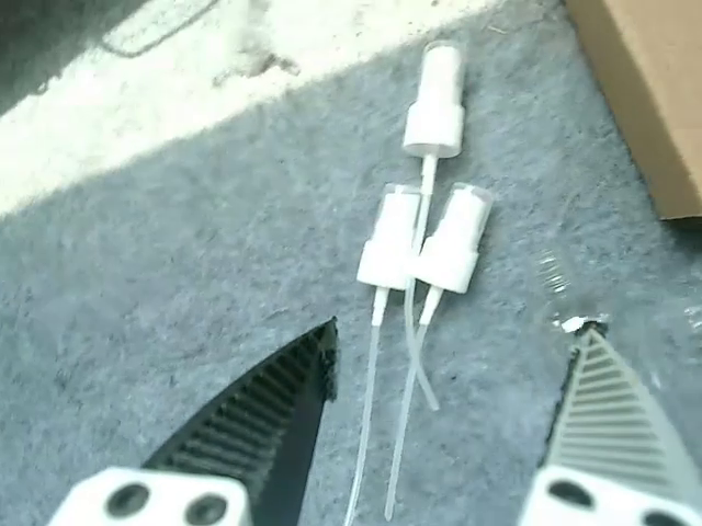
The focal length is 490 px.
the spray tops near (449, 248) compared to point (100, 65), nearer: The spray tops near (449, 248)
